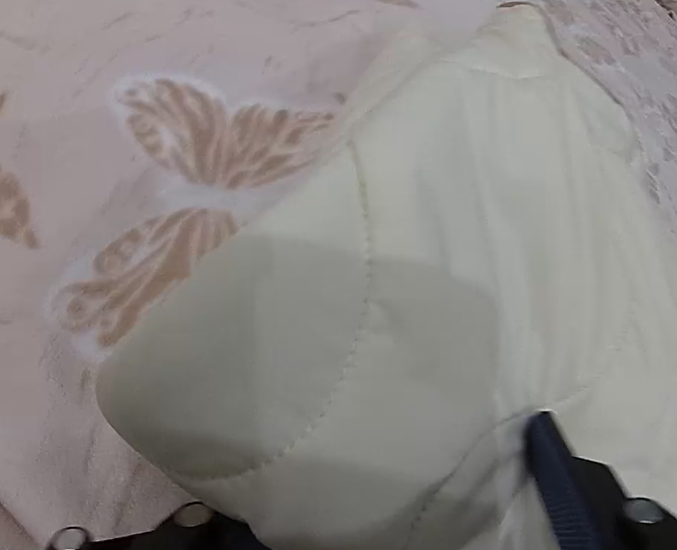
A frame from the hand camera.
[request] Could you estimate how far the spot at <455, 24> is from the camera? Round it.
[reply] Approximately 11 inches.
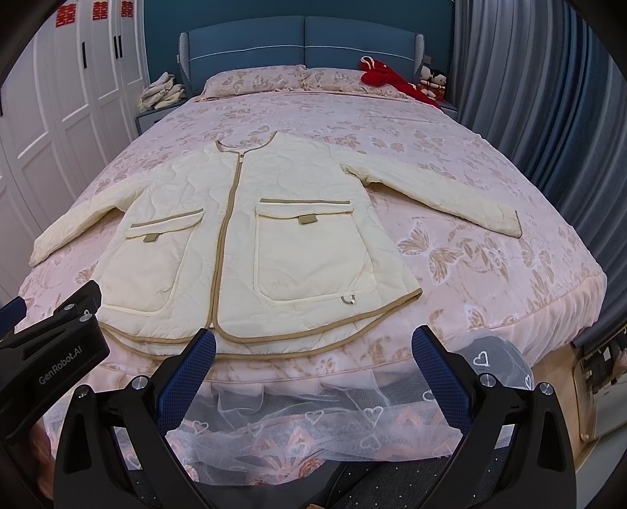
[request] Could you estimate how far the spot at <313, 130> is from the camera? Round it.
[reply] Approximately 29 inches.
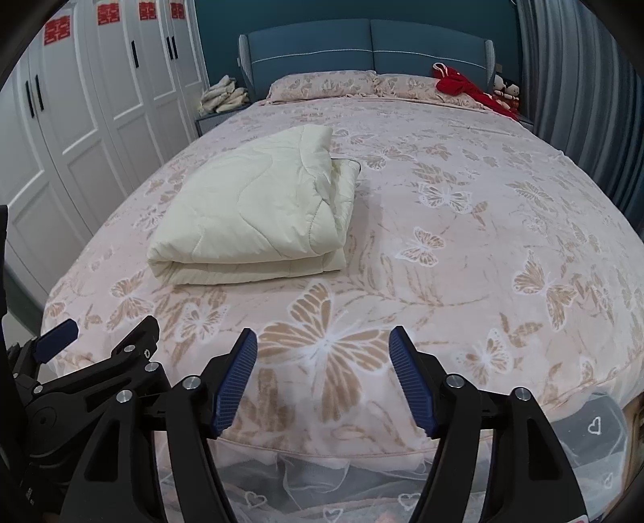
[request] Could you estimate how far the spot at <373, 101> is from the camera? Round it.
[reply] Approximately 43 inches.
